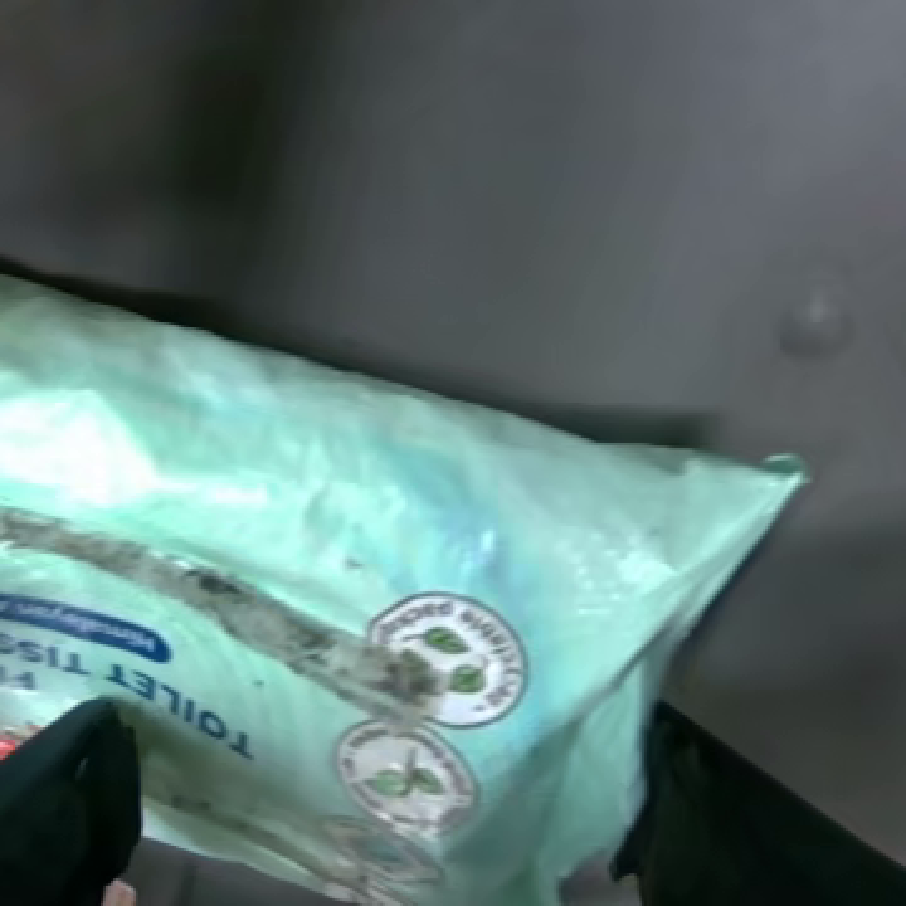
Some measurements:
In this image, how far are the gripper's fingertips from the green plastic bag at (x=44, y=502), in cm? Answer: The gap is 4.6 centimeters.
